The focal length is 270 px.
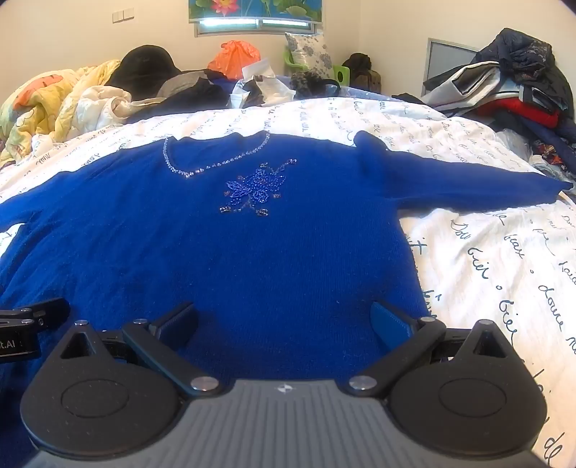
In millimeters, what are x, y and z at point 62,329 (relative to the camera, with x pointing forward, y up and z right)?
(123, -58, -145)

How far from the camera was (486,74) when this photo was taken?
3.113ft

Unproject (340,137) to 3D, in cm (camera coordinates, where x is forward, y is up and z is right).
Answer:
(39.4, 16.1, 8.6)

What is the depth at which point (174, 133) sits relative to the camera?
0.45 m

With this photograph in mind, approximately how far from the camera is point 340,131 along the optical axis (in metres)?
0.43

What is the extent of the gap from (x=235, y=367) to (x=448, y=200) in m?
0.24

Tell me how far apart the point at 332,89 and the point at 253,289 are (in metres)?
0.91

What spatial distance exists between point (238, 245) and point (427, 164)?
0.26m

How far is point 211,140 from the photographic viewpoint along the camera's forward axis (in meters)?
0.39

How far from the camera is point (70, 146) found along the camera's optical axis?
460 millimetres

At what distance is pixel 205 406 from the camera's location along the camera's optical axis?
4.8 cm

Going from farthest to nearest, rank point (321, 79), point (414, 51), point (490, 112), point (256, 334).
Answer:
point (414, 51)
point (490, 112)
point (321, 79)
point (256, 334)

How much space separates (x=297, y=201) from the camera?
0.787ft

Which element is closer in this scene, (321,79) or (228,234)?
(228,234)

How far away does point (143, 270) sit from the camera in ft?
0.56

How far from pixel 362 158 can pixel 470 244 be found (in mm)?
159

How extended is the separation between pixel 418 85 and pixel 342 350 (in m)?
2.56

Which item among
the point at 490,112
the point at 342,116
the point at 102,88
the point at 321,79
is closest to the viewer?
the point at 342,116

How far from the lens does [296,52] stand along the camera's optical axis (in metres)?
1.93

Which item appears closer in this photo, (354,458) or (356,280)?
(354,458)

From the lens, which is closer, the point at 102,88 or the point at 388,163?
the point at 388,163

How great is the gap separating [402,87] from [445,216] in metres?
2.51

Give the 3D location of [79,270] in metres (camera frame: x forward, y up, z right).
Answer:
(0.166, -0.024, -0.163)
